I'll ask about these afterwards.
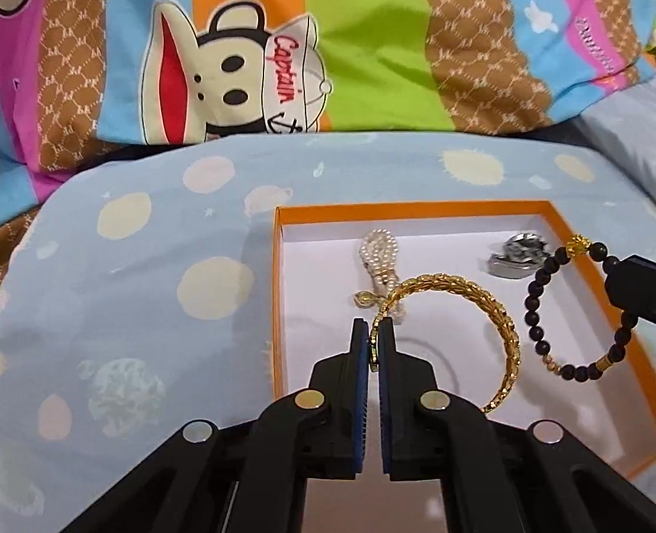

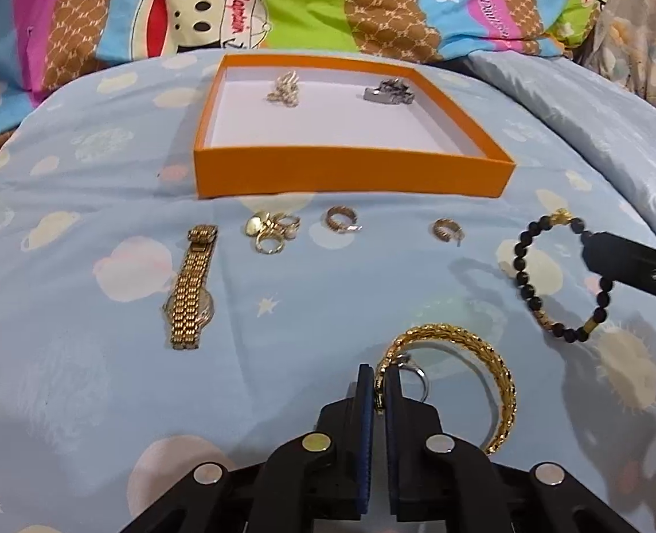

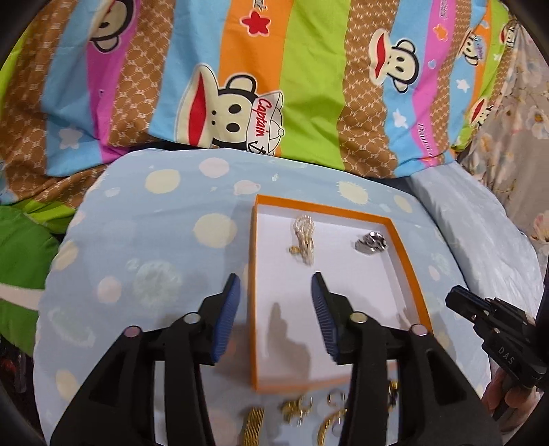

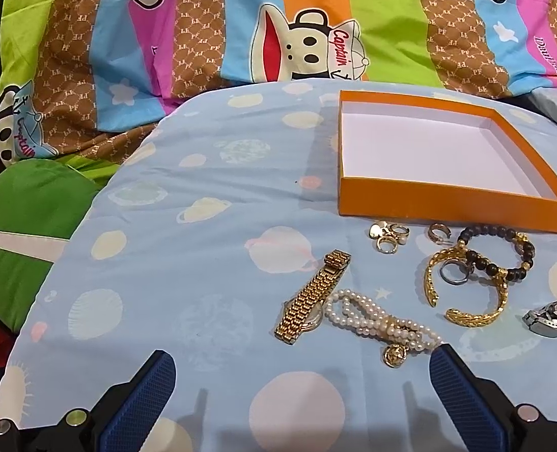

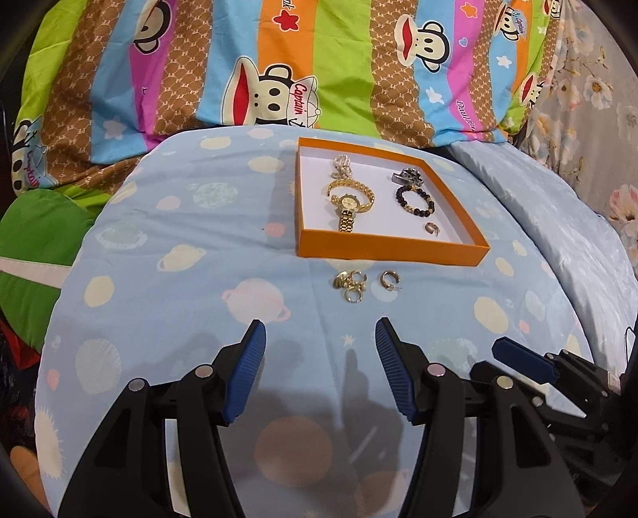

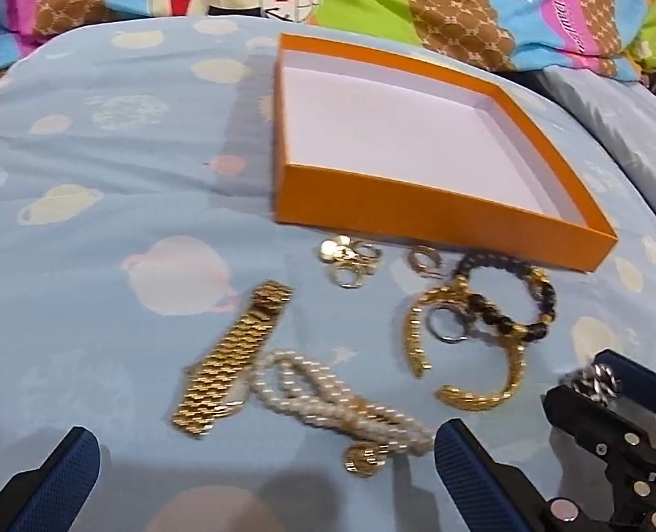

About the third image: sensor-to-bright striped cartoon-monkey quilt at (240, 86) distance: 33.4 cm
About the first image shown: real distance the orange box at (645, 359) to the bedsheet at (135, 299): 31.7 cm
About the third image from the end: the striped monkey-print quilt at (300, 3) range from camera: 47.4 cm
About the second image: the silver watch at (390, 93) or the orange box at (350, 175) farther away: the silver watch
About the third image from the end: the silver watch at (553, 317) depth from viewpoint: 13.3 cm
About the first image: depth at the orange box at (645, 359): 14.9 cm
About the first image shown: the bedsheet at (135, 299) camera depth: 21.4 cm
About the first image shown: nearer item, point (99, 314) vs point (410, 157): point (99, 314)
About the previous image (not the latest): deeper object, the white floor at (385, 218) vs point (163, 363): the white floor at (385, 218)
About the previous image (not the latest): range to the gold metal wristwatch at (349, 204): 25.0 cm
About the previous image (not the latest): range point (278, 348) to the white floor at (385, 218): 19.0 cm
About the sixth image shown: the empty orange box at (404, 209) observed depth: 19.3 cm
